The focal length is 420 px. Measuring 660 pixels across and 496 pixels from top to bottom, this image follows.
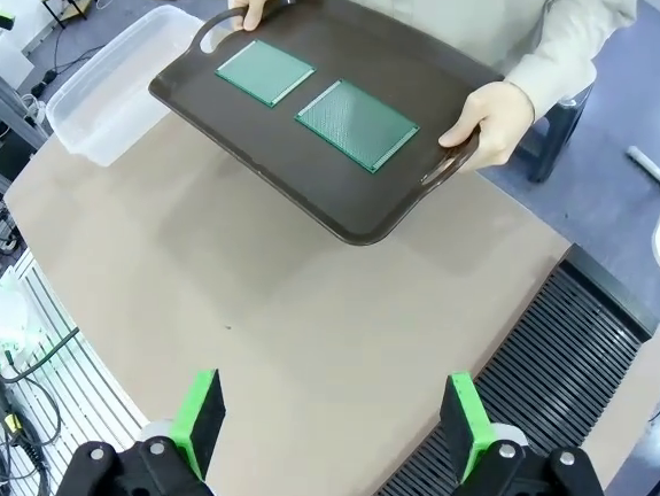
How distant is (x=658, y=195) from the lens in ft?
4.665

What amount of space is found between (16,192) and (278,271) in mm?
633

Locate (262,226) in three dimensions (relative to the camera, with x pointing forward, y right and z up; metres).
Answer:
(0.599, -0.100, 0.032)

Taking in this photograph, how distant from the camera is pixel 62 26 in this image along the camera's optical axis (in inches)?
92.10

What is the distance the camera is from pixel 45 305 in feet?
2.461

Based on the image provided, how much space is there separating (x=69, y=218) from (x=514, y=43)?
2.629 feet

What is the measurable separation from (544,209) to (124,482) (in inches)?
65.38

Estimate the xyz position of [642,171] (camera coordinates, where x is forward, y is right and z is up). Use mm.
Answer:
(1468, 1423, 365)

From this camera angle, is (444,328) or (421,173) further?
(444,328)

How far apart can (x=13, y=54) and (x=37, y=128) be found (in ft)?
2.783

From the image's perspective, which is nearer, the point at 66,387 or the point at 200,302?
the point at 200,302

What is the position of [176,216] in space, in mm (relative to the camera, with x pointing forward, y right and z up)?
(622, -245, 52)

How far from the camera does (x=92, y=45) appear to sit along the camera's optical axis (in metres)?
2.164

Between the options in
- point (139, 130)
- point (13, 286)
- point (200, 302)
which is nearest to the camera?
point (200, 302)

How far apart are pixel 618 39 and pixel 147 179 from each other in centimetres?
251.4

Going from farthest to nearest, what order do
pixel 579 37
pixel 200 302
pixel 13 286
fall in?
pixel 13 286 → pixel 200 302 → pixel 579 37

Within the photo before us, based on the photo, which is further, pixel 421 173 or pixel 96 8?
pixel 96 8

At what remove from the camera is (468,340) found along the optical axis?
0.513 metres

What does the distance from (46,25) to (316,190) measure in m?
3.265

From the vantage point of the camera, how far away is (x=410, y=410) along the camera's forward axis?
0.492 metres

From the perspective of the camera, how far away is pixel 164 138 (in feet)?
2.225

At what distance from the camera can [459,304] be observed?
53.0 centimetres

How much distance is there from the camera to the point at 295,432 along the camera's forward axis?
498 mm
